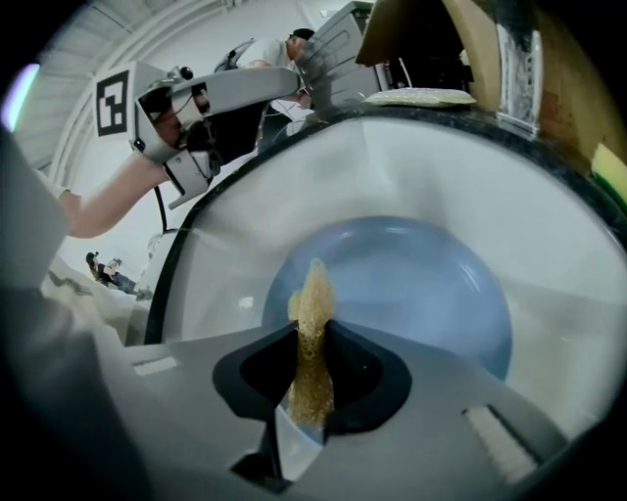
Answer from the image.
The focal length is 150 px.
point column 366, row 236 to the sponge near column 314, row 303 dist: 13 centimetres
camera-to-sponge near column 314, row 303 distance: 10 centimetres
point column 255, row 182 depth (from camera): 21 centimetres
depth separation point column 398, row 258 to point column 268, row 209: 5 centimetres
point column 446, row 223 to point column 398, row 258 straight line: 8 centimetres
